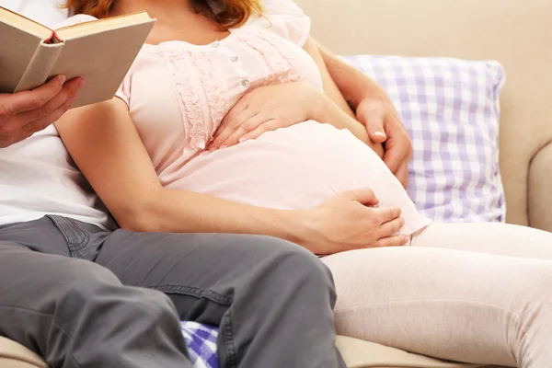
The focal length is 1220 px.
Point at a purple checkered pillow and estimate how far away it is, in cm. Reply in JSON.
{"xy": [447, 132], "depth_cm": 246.4}
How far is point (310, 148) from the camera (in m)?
2.062
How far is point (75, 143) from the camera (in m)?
2.002
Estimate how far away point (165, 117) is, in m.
2.049
